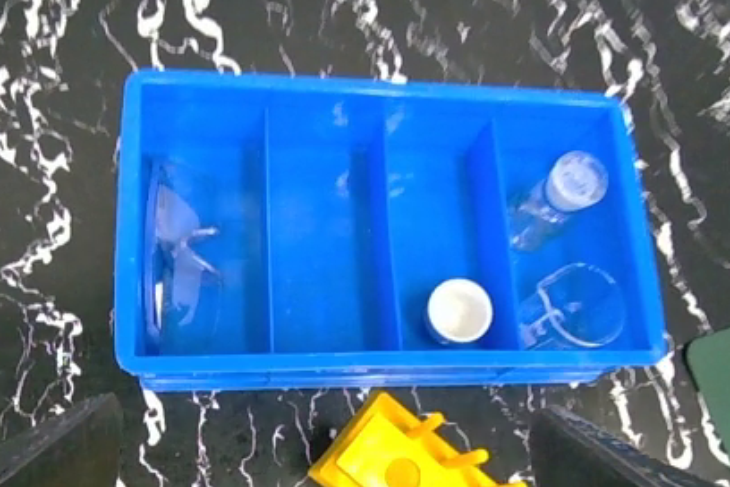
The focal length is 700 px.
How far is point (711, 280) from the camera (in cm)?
57.3
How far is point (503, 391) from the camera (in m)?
0.518
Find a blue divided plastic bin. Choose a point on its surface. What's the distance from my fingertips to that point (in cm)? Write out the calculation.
Where the fingertips would meet: pixel (328, 419), depth ≈ 14.9 cm
Blue divided plastic bin: pixel (296, 213), depth ≈ 52.2 cm
Ahead = object depth - fingertip depth = 52.2 - 14.9 = 37.3 cm
Right of the fingertips ≈ -2.9 cm
Down from the fingertips ≈ -10.5 cm
Distance = sqrt(ahead^2 + right^2 + down^2) = sqrt(37.3^2 + (-2.9)^2 + (-10.5)^2) = 38.9 cm
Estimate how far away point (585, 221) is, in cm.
52.0
